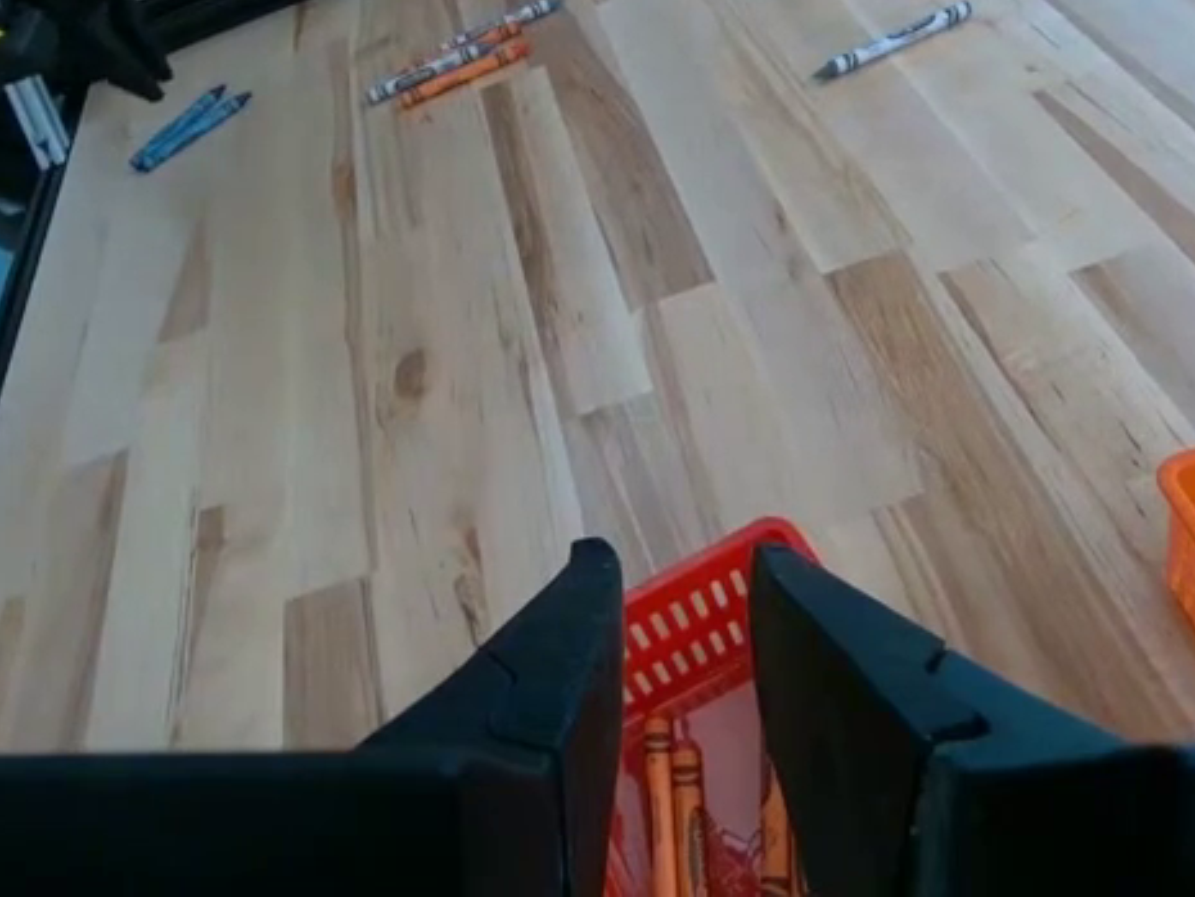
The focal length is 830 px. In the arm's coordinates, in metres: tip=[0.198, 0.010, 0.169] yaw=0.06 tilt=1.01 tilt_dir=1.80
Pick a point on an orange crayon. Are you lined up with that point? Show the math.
Orange crayon: pixel (661, 803)
Going straight down, the gripper lands at: (811, 834)
Offset right in the image ≈ -0.044 m
Offset up in the image ≈ 0.009 m
Image right, in the arm's axes = (cos(yaw), sin(yaw)) = (cos(0.06), sin(0.06)) = (0.998, 0.060)
Image up, in the arm's axes = (-sin(yaw), cos(yaw)) = (-0.060, 0.998)
Move = offset right * image right + offset up * image up = -0.044 * (0.998, 0.060) + 0.009 * (-0.060, 0.998) = (-0.044, 0.006) m
Goal = tip + move = (0.198, 0.010) + (-0.044, 0.006) = (0.154, 0.016) m
Distance to move = sqrt((-0.044)^2 + 0.006^2) = 0.044 m
Lined up (within 0.02 m)? 0.044 >= 0.02, so no
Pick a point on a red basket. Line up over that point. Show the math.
Red basket: pixel (690, 687)
Going straight down, the gripper lands at: (811, 834)
Offset right in the image ≈ -0.033 m
Offset up in the image ≈ 0.045 m
Image right, in the arm's axes = (cos(yaw), sin(yaw)) = (cos(0.06), sin(0.06)) = (0.998, 0.060)
Image up, in the arm's axes = (-sin(yaw), cos(yaw)) = (-0.060, 0.998)
Move = offset right * image right + offset up * image up = -0.033 * (0.998, 0.060) + 0.045 * (-0.060, 0.998) = (-0.036, 0.043) m
Goal = tip + move = (0.198, 0.010) + (-0.036, 0.043) = (0.162, 0.053) m
Distance to move = sqrt((-0.036)^2 + 0.043^2) = 0.056 m
Lined up to begin with (within 0.02 m)? 0.056 >= 0.02, so no
